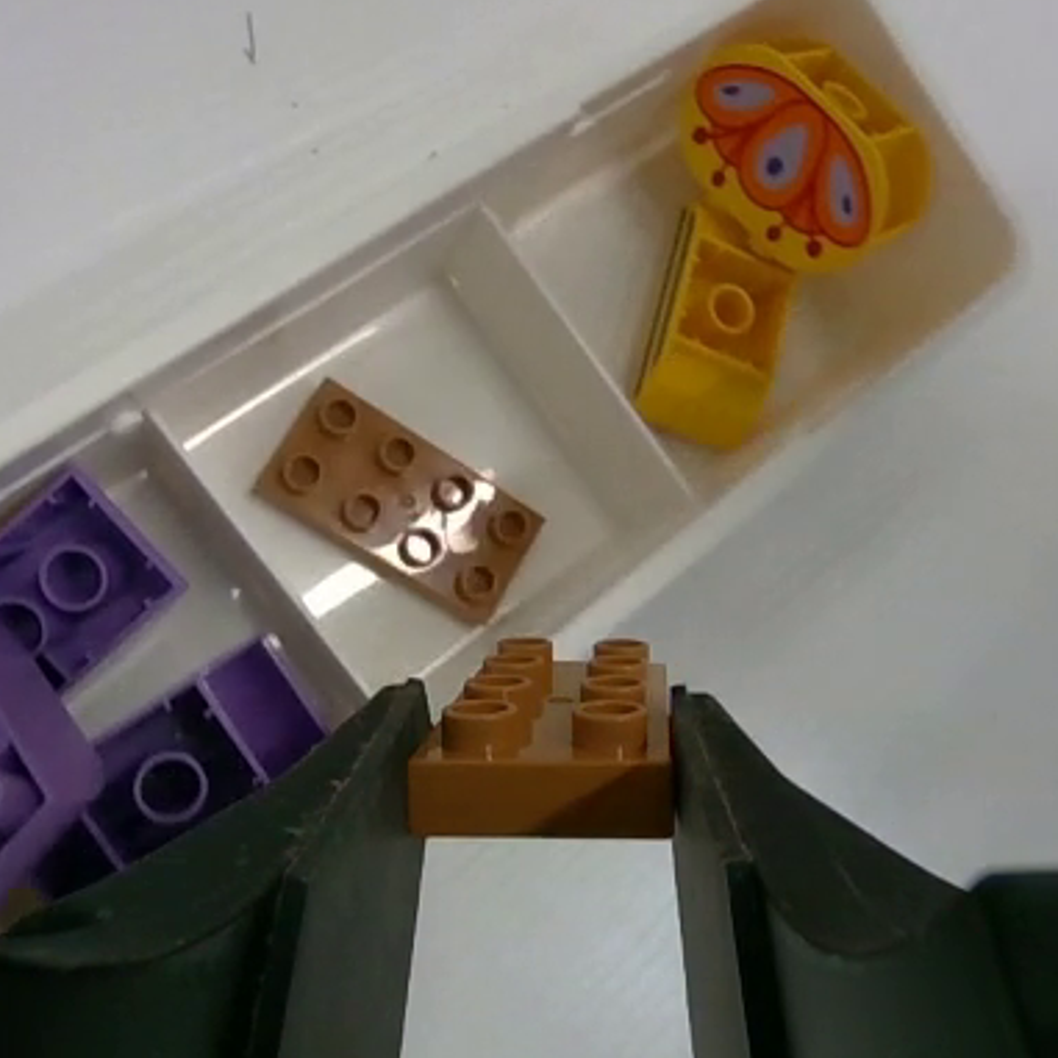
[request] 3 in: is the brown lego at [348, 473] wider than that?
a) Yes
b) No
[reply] b
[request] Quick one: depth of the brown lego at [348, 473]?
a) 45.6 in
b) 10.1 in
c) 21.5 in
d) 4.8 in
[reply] b
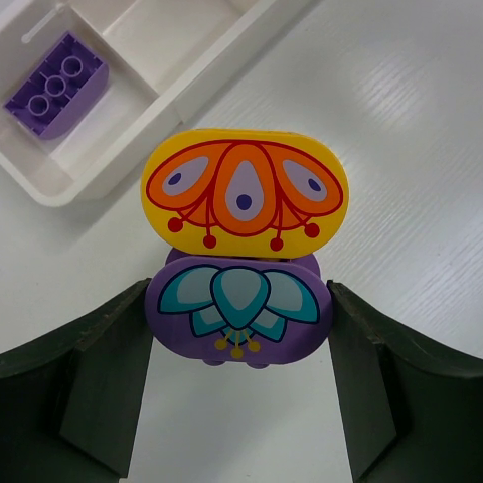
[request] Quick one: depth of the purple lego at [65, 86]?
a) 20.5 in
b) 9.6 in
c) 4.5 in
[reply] b
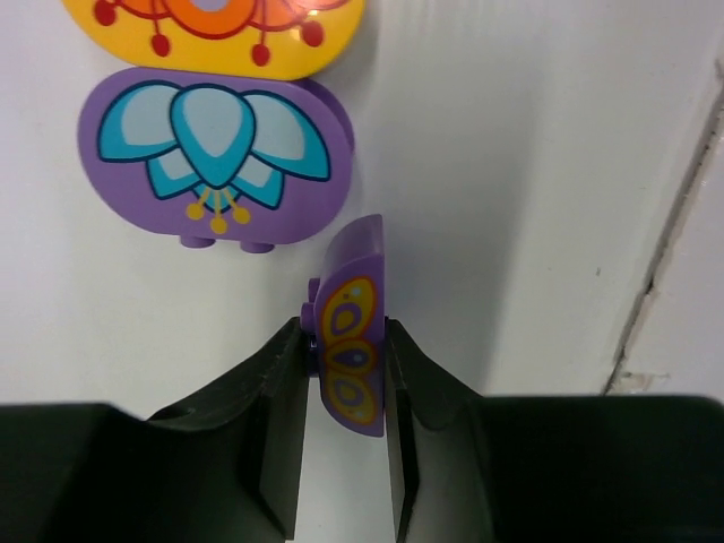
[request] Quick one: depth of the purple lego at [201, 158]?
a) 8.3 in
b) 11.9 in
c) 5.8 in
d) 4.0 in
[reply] d
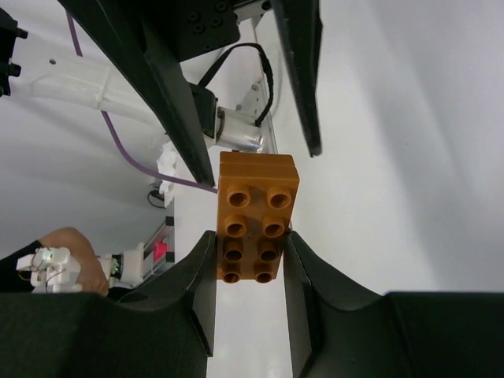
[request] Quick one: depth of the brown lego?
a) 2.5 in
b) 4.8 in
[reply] b
